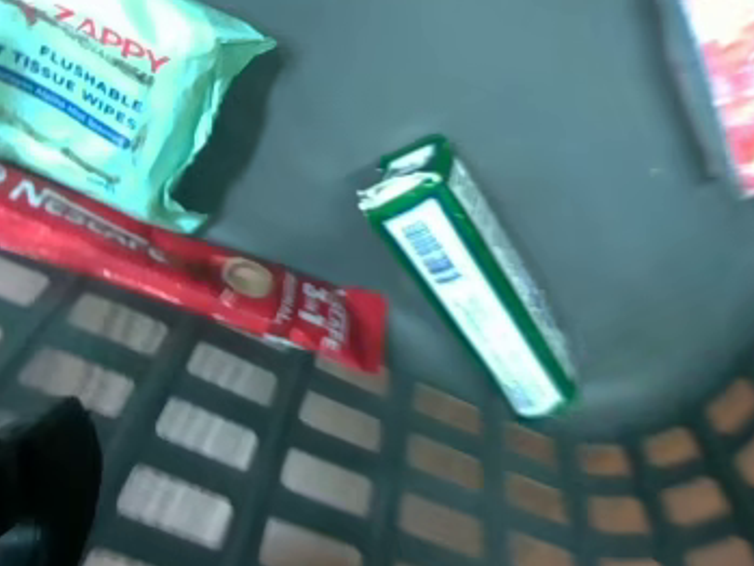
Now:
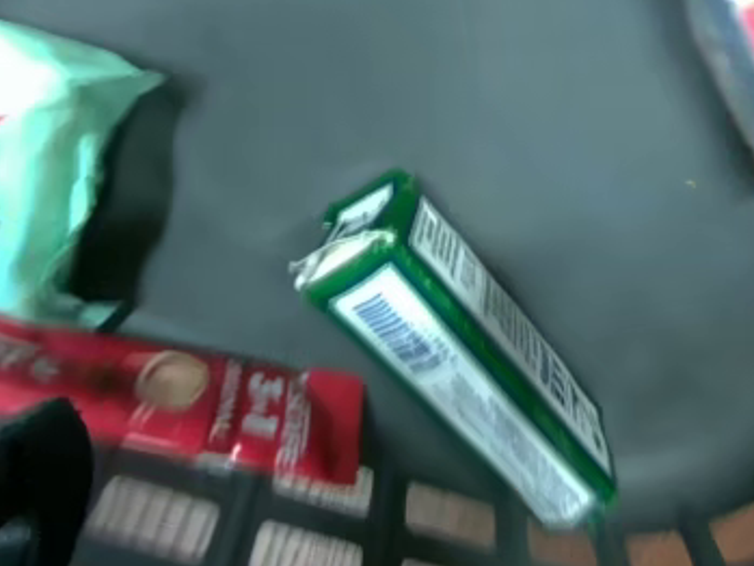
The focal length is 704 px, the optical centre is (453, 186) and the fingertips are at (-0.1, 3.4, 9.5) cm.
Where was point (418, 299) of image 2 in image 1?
[450, 227]
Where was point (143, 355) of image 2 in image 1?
[222, 257]
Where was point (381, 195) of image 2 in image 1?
[425, 151]
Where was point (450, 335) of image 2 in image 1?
[470, 258]
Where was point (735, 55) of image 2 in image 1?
[694, 75]
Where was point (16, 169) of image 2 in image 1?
[165, 100]
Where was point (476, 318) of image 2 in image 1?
[489, 248]
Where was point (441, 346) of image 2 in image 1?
[462, 266]
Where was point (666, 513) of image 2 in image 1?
[611, 431]
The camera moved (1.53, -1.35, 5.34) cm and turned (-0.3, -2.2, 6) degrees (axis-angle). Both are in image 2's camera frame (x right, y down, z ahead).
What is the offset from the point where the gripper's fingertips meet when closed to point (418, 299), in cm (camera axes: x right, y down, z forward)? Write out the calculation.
Match in image 1: (450, 227)
Lens distortion: small
Without the rotation = (450, 227) rotated by (0.3, 2.2, -6) degrees = (481, 222)
Parallax in y = 222 - 299 = -77 px
Pixels from centre = 222 - 186 = 36 px
Depth = (focal length * move down - pixels from centre * move ahead) / parallax = (704 * (-1.35) - 36 * 5.34) / (-77) = (-950.4 - 192.24) / (-77) = -1142.64 / (-77) = 14.8 cm
Right of the camera = (x - centre x) * depth / focal length = (418 - 453) * 14.8 / 704 = -0.7 cm
Down from the camera = (y - centre y) * depth / focal length = (299 - 186) * 14.8 / 704 = 2.4 cm
From the fingertips = (right, down, depth) - fingertips = (-0.7, 2.4, 14.8) - (-0.1, 3.4, 9.5) = (-0.6, -1.0, 5.3) cm
Is that point where the fingertips would close? no
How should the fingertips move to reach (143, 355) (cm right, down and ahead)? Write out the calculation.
Match in image 1: (222, 257)
Lens distortion: small
Without the rotation = (222, 257) rotated by (0.3, 2.2, -6) degrees = (260, 275)
Parallax in x = 260 - 143 = 117 px
Pixels from centre = 260 - 453 = -193 px
Depth = (focal length * move right - pixels from centre * move ahead) / parallax = (704 * 1.53 - (-193) * 5.34) / 117 = (1077.12 - (-1030.62)) / 117 = 2107.74 / 117 = 18.0 cm
Right of the camera = (x - centre x) * depth / focal length = (143 - 453) * 18.0 / 704 = -7.9 cm
Down from the camera = (y - centre y) * depth / focal length = (355 - 186) * 18.0 / 704 = 4.3 cm
From the fingertips = (right, down, depth) - fingertips = (-7.9, 4.3, 18.0) - (-0.1, 3.4, 9.5) = (-7.8, 0.9, 8.5) cm
Is that point where the fingertips would close? no
